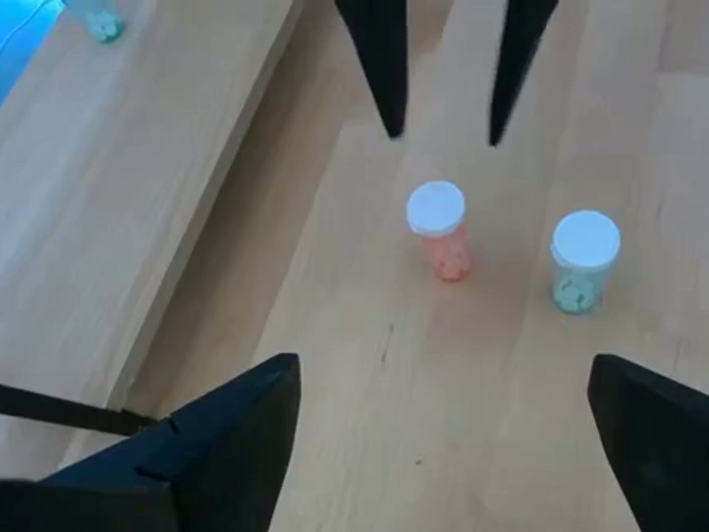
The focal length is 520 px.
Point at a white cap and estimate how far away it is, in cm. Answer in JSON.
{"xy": [435, 207], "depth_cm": 23.7}
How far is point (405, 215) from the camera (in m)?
0.311
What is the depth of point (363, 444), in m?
0.265
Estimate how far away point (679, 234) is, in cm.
27.0
